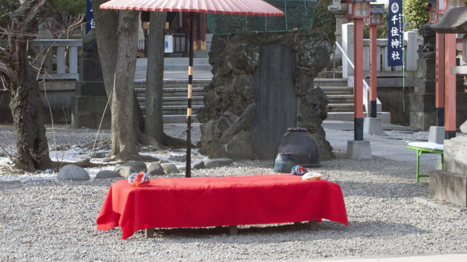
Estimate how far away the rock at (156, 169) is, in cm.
1661.7
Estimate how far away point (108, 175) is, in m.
16.12
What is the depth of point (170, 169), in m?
17.30
